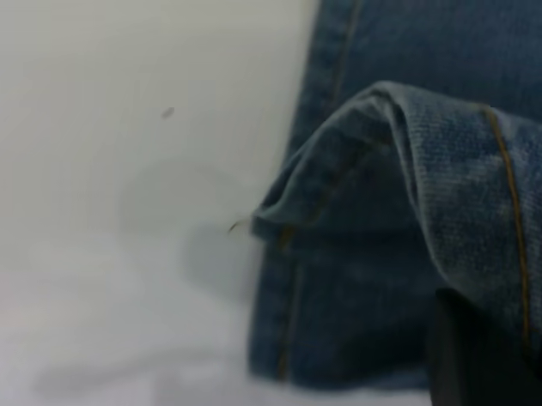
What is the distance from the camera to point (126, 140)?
0.22 metres

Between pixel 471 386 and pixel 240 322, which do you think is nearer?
pixel 471 386

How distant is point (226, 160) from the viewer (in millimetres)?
219

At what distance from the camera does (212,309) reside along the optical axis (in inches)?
7.98

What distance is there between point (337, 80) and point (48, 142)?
0.407 feet

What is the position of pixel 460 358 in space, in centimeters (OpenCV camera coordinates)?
(3.4, 2.8, 9.6)

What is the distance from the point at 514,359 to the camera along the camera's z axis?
9.5 cm

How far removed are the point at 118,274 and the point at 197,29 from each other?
0.11 metres

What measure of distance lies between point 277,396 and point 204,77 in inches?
5.29

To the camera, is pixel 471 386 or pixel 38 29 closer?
pixel 471 386

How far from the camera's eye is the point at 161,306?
0.659ft

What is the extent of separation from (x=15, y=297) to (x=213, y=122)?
102mm

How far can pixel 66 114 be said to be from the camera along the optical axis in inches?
8.70

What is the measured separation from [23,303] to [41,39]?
11.3cm

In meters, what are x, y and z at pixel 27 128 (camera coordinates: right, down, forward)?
(-0.100, -0.031, 0.218)

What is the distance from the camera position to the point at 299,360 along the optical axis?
198 mm

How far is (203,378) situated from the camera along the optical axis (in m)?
0.19

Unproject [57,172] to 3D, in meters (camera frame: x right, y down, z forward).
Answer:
(-0.085, -0.012, 0.214)

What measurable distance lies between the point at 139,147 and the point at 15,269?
0.217ft

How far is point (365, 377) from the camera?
0.20m

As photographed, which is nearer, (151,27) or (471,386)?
(471,386)
